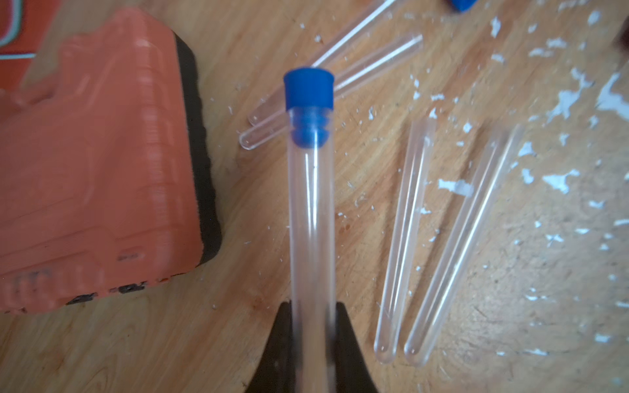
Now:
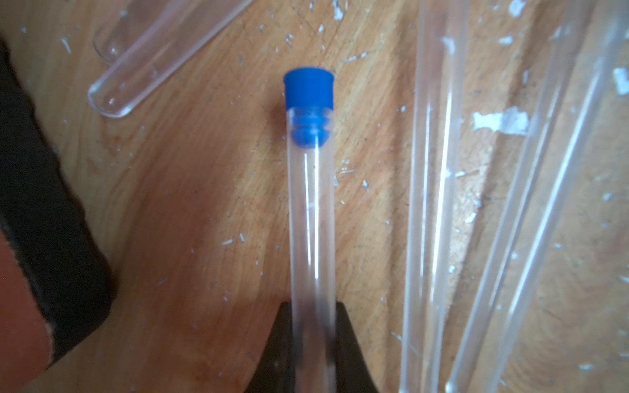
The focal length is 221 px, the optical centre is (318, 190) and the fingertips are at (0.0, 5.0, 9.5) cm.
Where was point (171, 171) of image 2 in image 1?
[268, 181]
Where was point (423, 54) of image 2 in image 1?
[412, 143]
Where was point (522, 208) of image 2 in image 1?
[460, 238]
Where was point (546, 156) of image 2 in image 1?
[478, 210]
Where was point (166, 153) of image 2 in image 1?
[267, 171]
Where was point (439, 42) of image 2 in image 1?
[422, 138]
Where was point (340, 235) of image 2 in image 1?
[353, 235]
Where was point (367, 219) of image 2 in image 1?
[371, 228]
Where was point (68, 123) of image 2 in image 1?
[221, 147]
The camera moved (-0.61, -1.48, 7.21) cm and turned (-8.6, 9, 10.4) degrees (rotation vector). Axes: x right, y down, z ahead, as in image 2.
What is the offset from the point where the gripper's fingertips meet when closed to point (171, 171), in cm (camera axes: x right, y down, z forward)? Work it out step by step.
In image 1: (268, 181)
Lens distortion: small
Corrected for the turn = (268, 181) rotated by (8.6, -9, -10.4) degrees = (225, 159)
Disparity in x = 225 - 171 = 54 px
Pixels from centre = 225 - 318 = -93 px
Depth = (focal length * move right - pixels from centre * move ahead) / disparity = (221 * (-0.61) - (-93) * 7.21) / 54 = (-134.81 - (-670.53)) / 54 = 535.72 / 54 = 9.9 cm
Right of the camera = (x - centre x) * depth / focal length = (171 - 318) * 9.9 / 221 = -6.6 cm
Down from the camera = (y - centre y) * depth / focal length = (171 - 190) * 9.9 / 221 = -0.9 cm
Offset = (right, down, depth) - fingertips = (-6.6, -0.9, 9.9) - (0.0, 5.0, 9.5) = (-6.6, -5.9, 0.4) cm
Between the fingers? no
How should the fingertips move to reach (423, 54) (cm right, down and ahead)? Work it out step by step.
In image 1: (412, 143)
Lens distortion: small
Corrected for the turn = (412, 143) rotated by (8.6, -9, -10.4) degrees = (364, 97)
Disparity in x = 364 - 423 = -59 px
Pixels from centre = 364 - 318 = 46 px
Depth = (focal length * move right - pixels from centre * move ahead) / disparity = (221 * (-0.61) - 46 * 7.21) / (-59) = (-134.81 - 331.66) / (-59) = -466.47 / (-59) = 7.9 cm
Right of the camera ~ 3.8 cm
Down from the camera ~ -4.6 cm
Offset = (right, down, depth) - fingertips = (3.8, -4.6, 7.9) - (0.0, 5.0, 9.5) = (3.8, -9.6, -1.6) cm
Between the fingers? no
